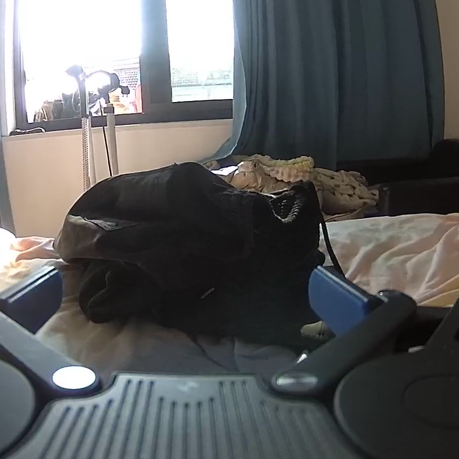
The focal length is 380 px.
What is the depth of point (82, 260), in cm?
50.6
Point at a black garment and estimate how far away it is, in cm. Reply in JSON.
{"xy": [178, 248], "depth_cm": 45.1}
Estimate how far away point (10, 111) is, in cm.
197.4
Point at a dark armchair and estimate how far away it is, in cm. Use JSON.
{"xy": [440, 184], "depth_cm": 106.6}
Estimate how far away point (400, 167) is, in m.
1.739
